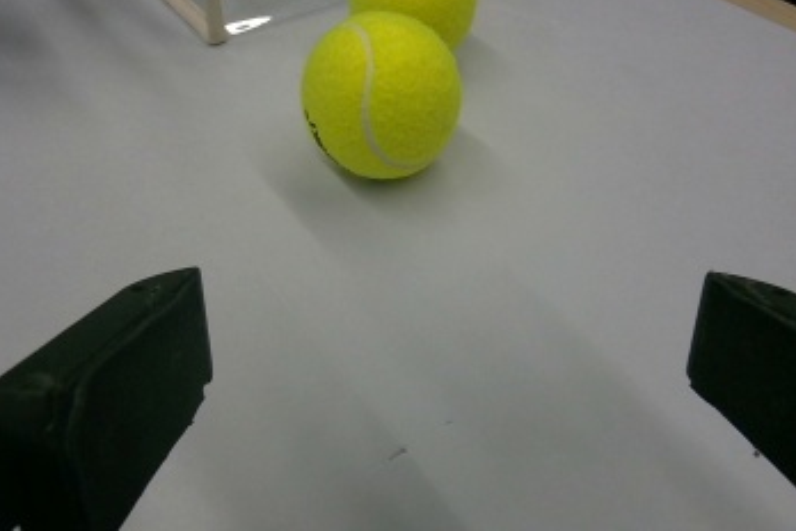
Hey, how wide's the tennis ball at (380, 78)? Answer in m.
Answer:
The tennis ball at (380, 78): about 0.062 metres.
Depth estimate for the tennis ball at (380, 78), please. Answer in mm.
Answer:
It's roughly 178 millimetres from the lens.
